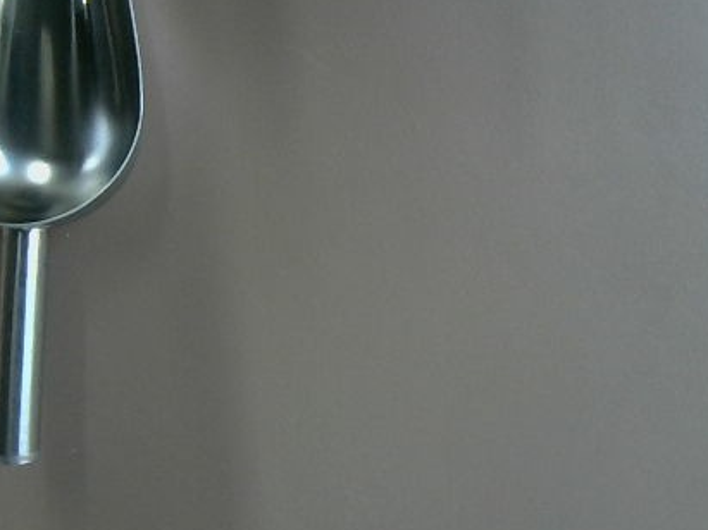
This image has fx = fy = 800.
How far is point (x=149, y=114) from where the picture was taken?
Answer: 364mm
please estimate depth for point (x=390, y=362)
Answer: 377mm
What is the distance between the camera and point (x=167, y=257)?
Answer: 373mm
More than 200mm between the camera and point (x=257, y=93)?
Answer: Yes
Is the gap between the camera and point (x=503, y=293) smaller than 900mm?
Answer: Yes
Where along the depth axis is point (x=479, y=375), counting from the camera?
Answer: 377mm
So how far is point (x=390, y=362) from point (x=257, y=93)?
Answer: 139mm
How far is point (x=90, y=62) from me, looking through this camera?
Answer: 344mm
